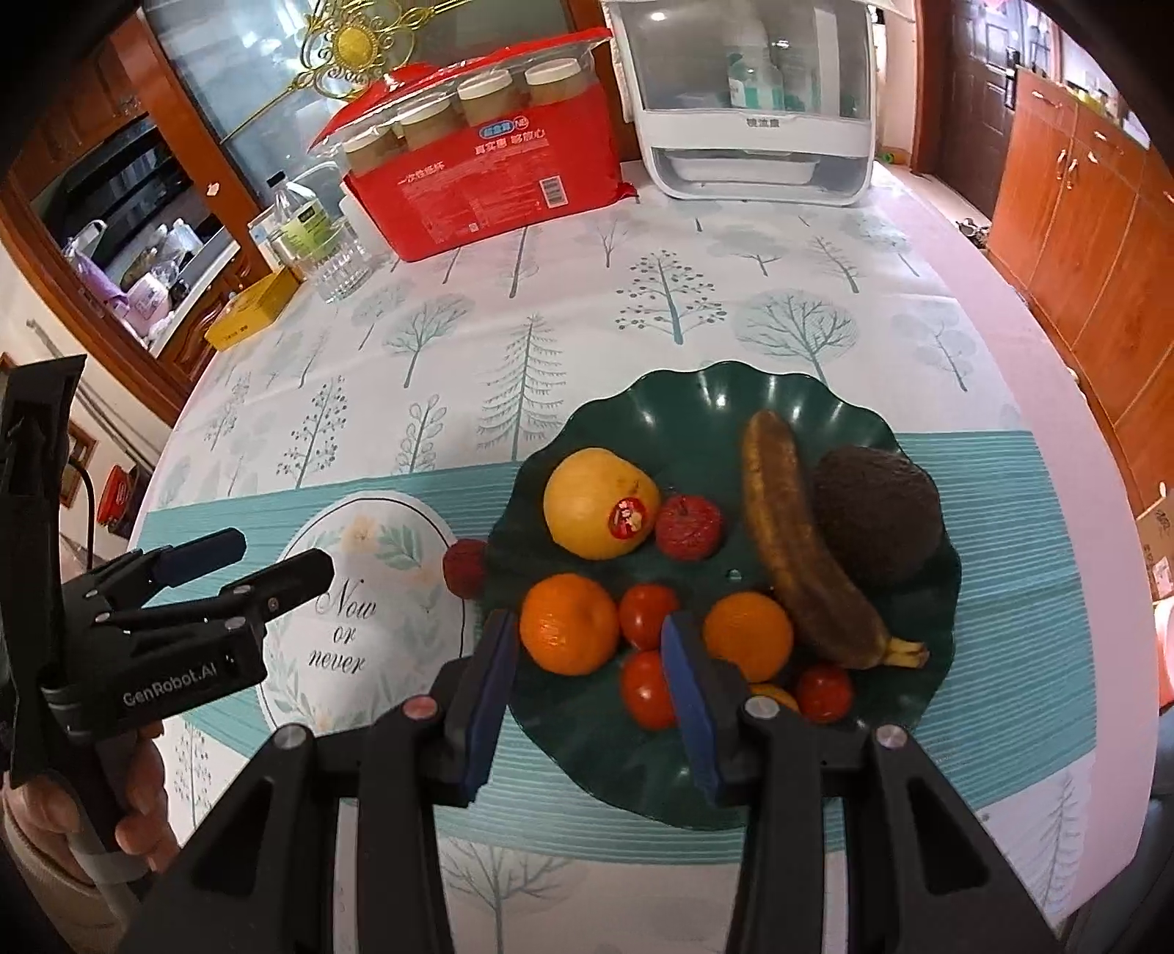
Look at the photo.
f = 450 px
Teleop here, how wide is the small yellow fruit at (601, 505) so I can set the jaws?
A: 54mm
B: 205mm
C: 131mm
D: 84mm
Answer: A
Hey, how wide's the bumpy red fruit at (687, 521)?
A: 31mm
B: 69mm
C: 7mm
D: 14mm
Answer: A
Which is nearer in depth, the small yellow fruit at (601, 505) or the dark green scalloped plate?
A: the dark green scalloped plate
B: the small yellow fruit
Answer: B
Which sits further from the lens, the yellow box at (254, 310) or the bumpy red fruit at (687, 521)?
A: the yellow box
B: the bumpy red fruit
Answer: A
